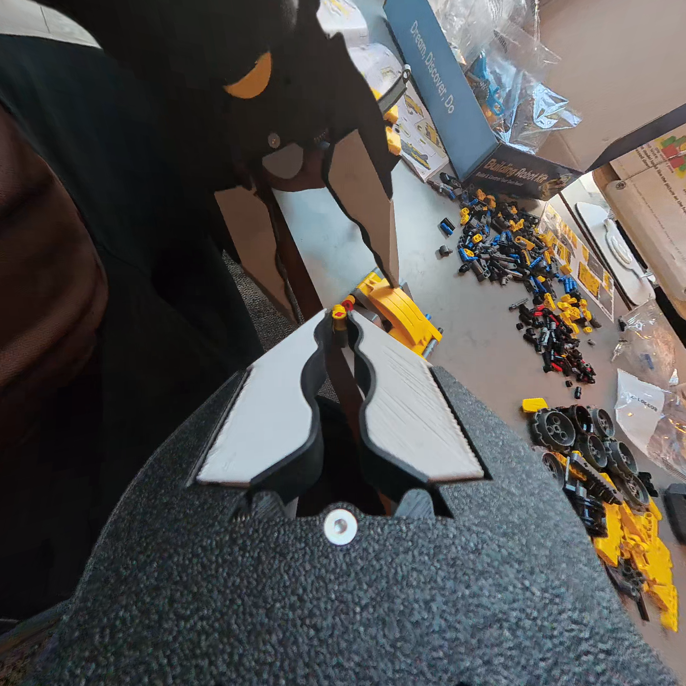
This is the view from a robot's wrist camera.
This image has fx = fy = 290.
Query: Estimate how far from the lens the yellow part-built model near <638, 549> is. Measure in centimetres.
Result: About 25.1 cm from the camera.
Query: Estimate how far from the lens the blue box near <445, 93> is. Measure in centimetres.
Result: About 36.4 cm from the camera.
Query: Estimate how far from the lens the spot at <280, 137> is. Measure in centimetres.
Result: About 13.8 cm from the camera.
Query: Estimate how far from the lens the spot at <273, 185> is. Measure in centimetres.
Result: About 19.1 cm from the camera.
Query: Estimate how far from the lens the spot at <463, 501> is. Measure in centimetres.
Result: About 6.0 cm from the camera.
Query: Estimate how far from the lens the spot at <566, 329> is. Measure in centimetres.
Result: About 36.1 cm from the camera.
